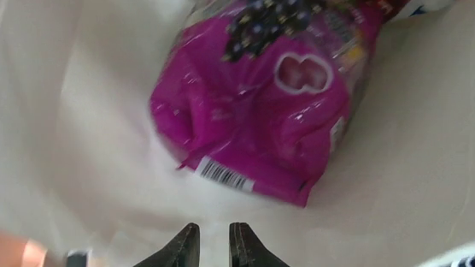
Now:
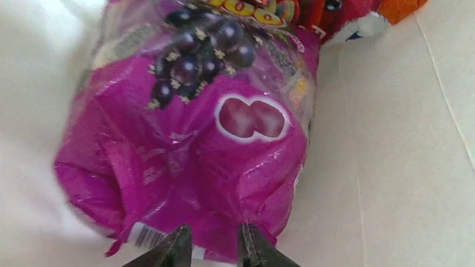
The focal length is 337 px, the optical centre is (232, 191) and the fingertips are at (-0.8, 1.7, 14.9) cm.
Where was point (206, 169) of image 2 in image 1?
[261, 114]
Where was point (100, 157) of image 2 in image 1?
[181, 96]
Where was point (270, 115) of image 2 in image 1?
[317, 71]
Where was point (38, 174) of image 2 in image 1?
[138, 106]
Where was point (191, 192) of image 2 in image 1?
[250, 137]
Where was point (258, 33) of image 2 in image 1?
[318, 4]
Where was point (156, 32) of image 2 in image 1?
[235, 0]
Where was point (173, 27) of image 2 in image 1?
out of view
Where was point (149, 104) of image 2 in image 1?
[222, 57]
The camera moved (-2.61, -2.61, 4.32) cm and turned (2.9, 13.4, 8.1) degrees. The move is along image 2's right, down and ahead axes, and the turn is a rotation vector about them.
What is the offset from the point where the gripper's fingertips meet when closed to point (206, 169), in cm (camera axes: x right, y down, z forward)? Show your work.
In image 1: (261, 114)
Lens distortion: small
Corrected for the turn = (261, 114) rotated by (-2.9, -13.4, -8.1) degrees = (172, 133)
Shift in y = 133 - 169 = -36 px
Pixels from centre = 133 - 191 = -58 px
Depth = (focal length * move down - pixels from centre * move ahead) / shift = (337 * (-2.61) - (-58) * 4.32) / (-36) = (-879.57 - (-250.56)) / (-36) = -629.01 / (-36) = 17.5 cm
Right of the camera = (x - centre x) * depth / focal length = (206 - 232) * 17.5 / 337 = -1.4 cm
Down from the camera = (y - centre y) * depth / focal length = (169 - 191) * 17.5 / 337 = -1.1 cm
From the fingertips = (right, down, depth) - fingertips = (-1.4, -1.1, 17.5) - (-0.8, 1.7, 14.9) = (-0.6, -2.8, 2.6) cm
Between the fingers? no
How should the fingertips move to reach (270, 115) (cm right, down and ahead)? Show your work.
In image 1: (317, 71)
Lens distortion: small
Corrected for the turn = (317, 71) rotated by (-2.9, -13.4, -8.1) degrees = (220, 88)
Shift in x = 220 - 270 = -50 px
Pixels from centre = 220 - 232 = -12 px
Depth = (focal length * move right - pixels from centre * move ahead) / shift = (337 * (-2.61) - (-12) * 4.32) / (-50) = (-879.57 - (-51.84)) / (-50) = -827.73 / (-50) = 16.6 cm
Right of the camera = (x - centre x) * depth / focal length = (270 - 232) * 16.6 / 337 = 1.9 cm
Down from the camera = (y - centre y) * depth / focal length = (115 - 191) * 16.6 / 337 = -3.7 cm
From the fingertips = (right, down, depth) - fingertips = (1.9, -3.7, 16.6) - (-0.8, 1.7, 14.9) = (2.7, -5.4, 1.7) cm
Between the fingers? no
